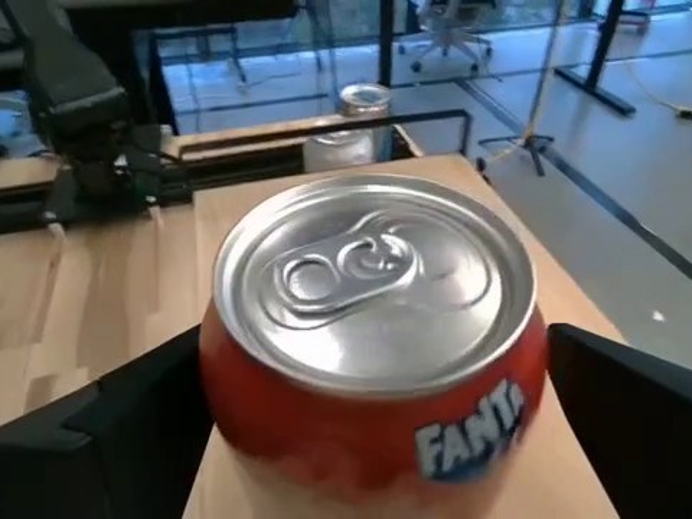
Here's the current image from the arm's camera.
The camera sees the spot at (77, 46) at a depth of 46 cm.
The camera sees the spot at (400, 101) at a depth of 282 cm.
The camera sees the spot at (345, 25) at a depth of 327 cm.
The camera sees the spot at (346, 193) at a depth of 10 cm.
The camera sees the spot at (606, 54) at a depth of 284 cm.
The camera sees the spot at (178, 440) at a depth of 8 cm.
